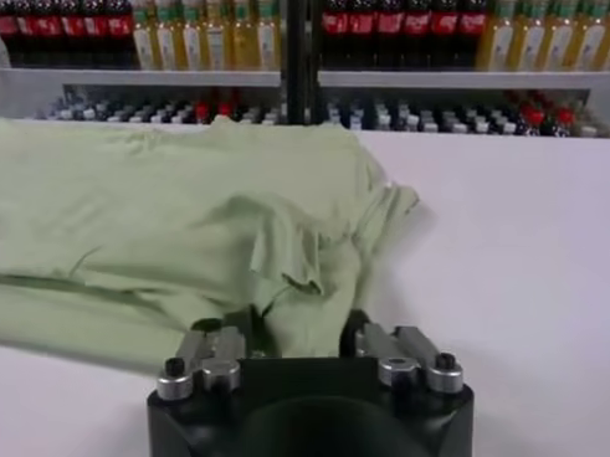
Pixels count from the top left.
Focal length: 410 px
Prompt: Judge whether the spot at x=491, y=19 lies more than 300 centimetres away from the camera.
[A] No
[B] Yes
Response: A

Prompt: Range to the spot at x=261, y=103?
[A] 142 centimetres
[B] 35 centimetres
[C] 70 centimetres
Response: A

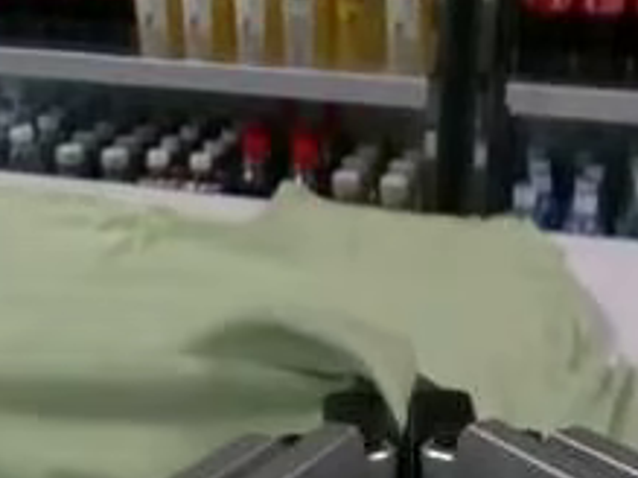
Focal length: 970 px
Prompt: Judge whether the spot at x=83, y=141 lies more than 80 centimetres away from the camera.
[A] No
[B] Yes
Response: B

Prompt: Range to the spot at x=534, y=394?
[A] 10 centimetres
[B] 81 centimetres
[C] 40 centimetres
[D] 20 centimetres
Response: C

